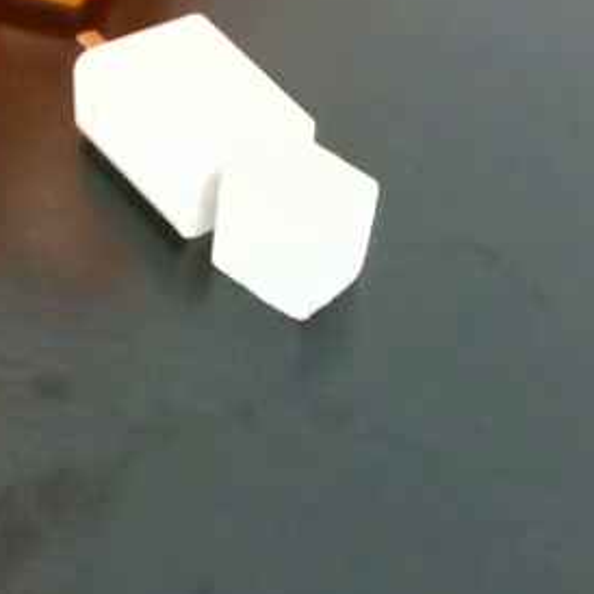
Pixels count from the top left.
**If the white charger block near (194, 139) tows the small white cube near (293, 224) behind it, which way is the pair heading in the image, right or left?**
left

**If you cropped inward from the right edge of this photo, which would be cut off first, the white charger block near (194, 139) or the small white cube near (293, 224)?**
the small white cube

